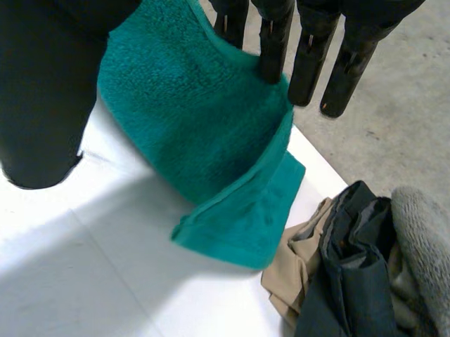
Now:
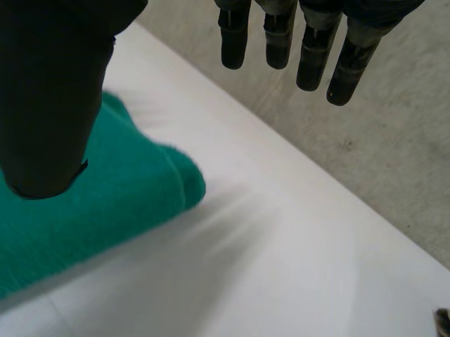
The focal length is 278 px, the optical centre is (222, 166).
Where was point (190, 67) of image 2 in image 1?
out of view
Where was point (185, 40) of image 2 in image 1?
out of view
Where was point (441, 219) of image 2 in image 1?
[357, 149]
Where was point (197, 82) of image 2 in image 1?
out of view
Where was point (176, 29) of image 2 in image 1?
out of view
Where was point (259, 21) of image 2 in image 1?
out of view
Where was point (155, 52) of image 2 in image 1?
out of view
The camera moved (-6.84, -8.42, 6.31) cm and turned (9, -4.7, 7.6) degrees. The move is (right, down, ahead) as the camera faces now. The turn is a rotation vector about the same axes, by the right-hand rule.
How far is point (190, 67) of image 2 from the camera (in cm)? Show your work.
Same point in image 1: out of view, so can't triangulate
Estimated depth ≈ 70.7 cm
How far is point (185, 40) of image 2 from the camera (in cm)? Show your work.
Same point in image 1: out of view, so can't triangulate
Estimated depth ≈ 71.8 cm
